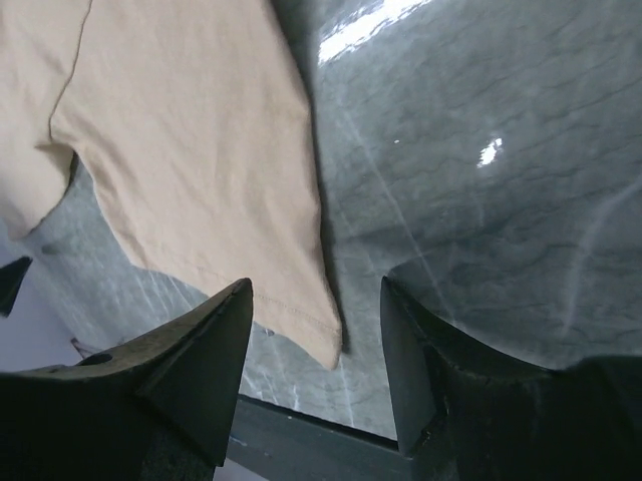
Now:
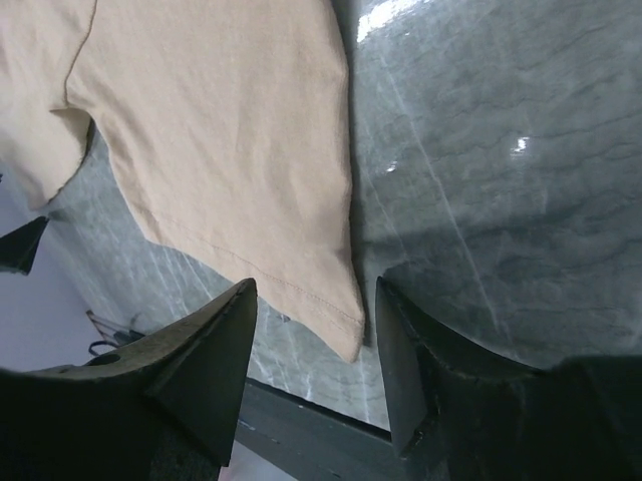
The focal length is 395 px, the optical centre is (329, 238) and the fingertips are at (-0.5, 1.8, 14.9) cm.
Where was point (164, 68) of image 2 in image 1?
[145, 107]
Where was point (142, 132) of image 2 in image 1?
[125, 164]
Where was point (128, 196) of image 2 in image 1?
[113, 224]
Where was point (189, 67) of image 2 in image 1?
[168, 106]
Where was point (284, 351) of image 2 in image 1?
[271, 364]
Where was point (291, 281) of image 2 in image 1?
[272, 297]
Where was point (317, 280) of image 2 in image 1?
[296, 294]
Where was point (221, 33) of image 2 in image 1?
[197, 77]
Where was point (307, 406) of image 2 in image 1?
[296, 416]
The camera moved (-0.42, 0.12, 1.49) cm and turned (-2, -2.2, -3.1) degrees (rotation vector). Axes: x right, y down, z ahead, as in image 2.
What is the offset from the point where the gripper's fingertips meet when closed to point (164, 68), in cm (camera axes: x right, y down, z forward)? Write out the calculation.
Same point in image 1: (145, 107)
Lens distortion: small, but the shift is too small to rely on once the turn is undone
Estimated depth ≈ 16.9 cm
Right of the camera = (x - centre x) · depth / focal length = (164 - 329) · 16.9 / 395 = -7.1 cm
Down from the camera = (y - centre y) · depth / focal length = (68 - 238) · 16.9 / 395 = -7.3 cm
From the fingertips = (right, down, depth) - fingertips = (-7.1, -7.3, 16.9) - (-0.5, 1.8, 14.9) = (-6.6, -9.1, 2.0) cm
Between the fingers? no
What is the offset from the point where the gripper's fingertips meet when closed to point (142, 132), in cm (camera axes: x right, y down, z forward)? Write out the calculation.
Same point in image 1: (125, 164)
Lens distortion: small
With the camera's turn undone = (125, 164) rotated by (2, 2.2, 3.1) degrees = (147, 141)
Parallax in y = 141 - 132 = 9 px, too small to triangulate
Estimated depth ≈ 21.2 cm
Right of the camera = (x - centre x) · depth / focal length = (142 - 329) · 21.2 / 395 = -10.0 cm
Down from the camera = (y - centre y) · depth / focal length = (132 - 238) · 21.2 / 395 = -5.7 cm
From the fingertips = (right, down, depth) - fingertips = (-10.0, -5.7, 21.2) - (-0.5, 1.8, 14.9) = (-9.5, -7.5, 6.3) cm
Between the fingers? no
